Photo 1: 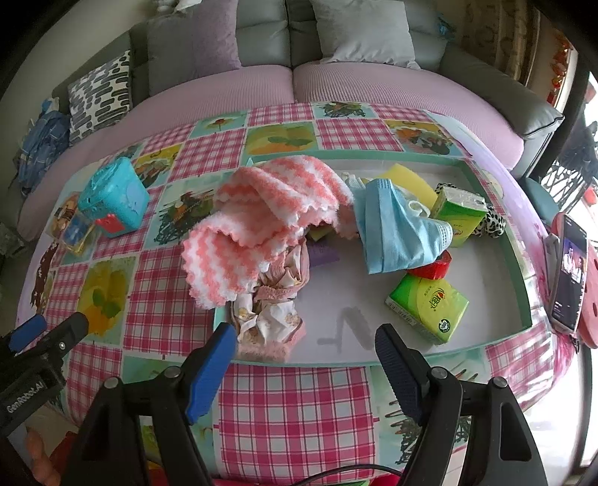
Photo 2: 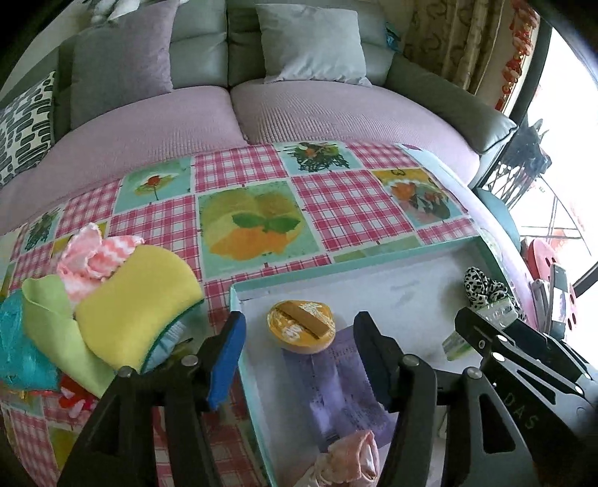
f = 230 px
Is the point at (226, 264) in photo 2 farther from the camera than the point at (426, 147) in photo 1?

Nope

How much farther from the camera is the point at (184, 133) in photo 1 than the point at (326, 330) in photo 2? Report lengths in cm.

25 centimeters

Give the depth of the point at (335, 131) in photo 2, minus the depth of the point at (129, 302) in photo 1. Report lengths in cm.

21 centimeters

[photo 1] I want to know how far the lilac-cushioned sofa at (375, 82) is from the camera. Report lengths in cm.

52 centimeters

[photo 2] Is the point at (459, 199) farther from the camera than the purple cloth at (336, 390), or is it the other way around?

The point at (459, 199)

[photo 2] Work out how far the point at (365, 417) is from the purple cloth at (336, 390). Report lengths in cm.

3 centimeters

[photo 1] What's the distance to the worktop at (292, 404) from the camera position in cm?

15 centimeters

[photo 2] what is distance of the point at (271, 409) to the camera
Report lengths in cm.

14 centimeters

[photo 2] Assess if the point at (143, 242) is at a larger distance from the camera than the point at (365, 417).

Yep

